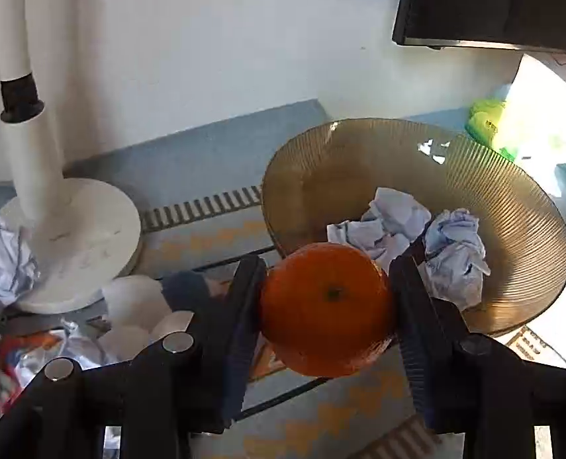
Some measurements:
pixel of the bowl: 521,210
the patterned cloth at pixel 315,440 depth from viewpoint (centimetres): 23.9
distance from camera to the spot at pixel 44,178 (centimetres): 30.7
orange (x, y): 326,307
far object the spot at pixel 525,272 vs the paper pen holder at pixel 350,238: Not in frame
